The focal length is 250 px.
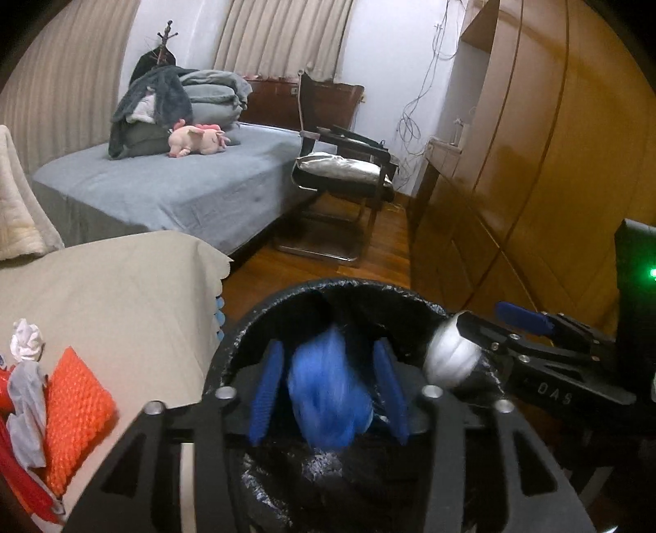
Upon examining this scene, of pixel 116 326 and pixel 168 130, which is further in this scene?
pixel 168 130

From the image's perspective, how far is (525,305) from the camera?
1.217 ft

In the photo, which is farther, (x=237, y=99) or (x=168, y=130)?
(x=237, y=99)

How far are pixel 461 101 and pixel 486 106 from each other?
1.275 metres

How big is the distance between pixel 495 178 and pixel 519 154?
0.138m

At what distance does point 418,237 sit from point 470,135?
2.382 feet

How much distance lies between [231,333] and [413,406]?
0.691 feet

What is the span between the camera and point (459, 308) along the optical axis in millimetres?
670

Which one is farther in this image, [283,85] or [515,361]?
[283,85]

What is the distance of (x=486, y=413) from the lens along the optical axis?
6.3cm

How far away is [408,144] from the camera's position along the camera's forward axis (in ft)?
6.539

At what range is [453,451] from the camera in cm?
4.7

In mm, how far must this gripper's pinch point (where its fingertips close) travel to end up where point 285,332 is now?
175

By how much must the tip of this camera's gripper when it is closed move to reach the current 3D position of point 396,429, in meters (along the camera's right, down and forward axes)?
(0.023, 0.014, -0.061)

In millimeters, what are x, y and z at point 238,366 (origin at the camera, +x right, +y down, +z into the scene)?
(-85, 83, 219)

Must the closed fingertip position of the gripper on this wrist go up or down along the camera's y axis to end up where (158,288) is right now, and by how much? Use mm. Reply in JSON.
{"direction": "up", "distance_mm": 24}

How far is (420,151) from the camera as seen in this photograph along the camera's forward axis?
78.52 inches

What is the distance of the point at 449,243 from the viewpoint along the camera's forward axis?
0.904 m

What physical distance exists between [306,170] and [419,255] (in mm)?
762

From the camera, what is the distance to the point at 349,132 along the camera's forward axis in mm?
1312

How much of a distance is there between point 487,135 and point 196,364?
3.513 ft

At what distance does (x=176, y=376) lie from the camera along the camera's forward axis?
0.656 ft

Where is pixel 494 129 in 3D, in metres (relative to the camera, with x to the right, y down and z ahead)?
(0.589, -0.532, 0.628)

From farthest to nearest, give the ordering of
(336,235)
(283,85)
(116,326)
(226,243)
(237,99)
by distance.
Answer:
(283,85) > (336,235) > (237,99) > (226,243) > (116,326)

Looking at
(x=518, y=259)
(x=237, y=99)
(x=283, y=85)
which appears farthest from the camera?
(x=283, y=85)

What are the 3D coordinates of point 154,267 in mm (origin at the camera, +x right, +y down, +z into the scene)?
(-250, -17, 299)

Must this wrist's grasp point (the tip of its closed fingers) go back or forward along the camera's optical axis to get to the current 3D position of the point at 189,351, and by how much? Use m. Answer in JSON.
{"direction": "forward", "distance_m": 0.098}
